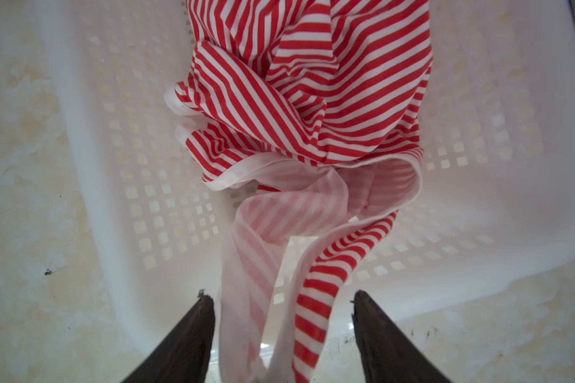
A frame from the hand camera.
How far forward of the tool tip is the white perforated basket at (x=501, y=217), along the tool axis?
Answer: For the fingertips to be even with the white perforated basket at (x=501, y=217), the arm must advance 4.8 cm.
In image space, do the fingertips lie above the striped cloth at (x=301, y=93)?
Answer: No.
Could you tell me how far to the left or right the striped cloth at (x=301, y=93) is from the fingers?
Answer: Measured sideways from the fingers, the position of the striped cloth at (x=301, y=93) is 1.1 cm to the right.
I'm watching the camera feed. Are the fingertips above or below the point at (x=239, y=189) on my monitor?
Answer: The fingertips appear below the point at (x=239, y=189) in the photo.
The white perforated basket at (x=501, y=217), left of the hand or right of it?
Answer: In the photo, the white perforated basket at (x=501, y=217) is found to the right of the gripper.
